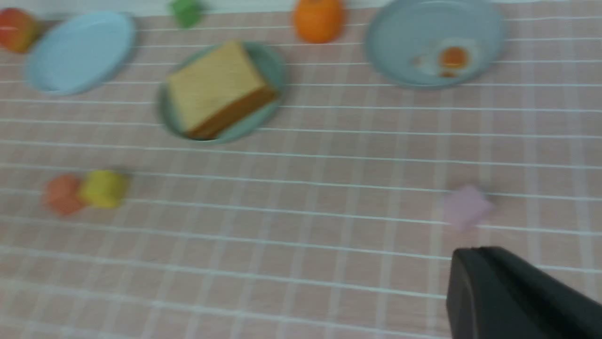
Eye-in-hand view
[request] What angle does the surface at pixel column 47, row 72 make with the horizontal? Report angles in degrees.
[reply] 3
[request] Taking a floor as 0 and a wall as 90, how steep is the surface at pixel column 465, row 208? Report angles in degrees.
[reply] 4
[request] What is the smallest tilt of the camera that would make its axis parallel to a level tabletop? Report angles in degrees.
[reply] 55
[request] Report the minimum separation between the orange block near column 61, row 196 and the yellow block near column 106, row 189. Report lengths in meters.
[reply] 0.012
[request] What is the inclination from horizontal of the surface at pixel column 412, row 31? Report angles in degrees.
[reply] 1
